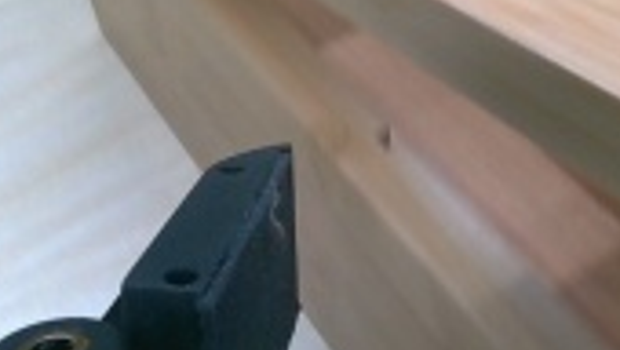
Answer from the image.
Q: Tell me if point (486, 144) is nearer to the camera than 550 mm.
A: yes
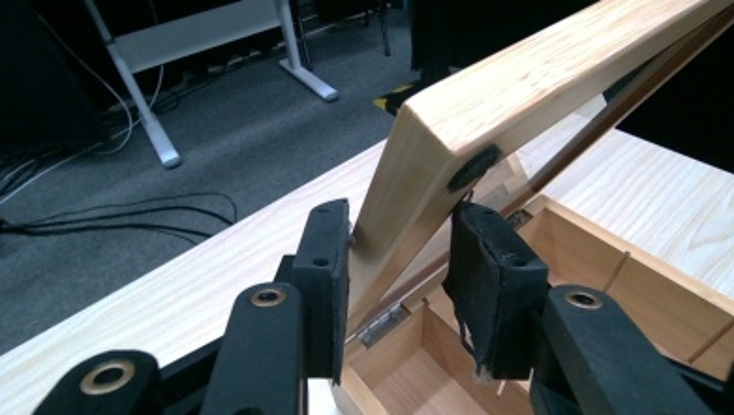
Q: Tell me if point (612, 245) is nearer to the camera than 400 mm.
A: yes
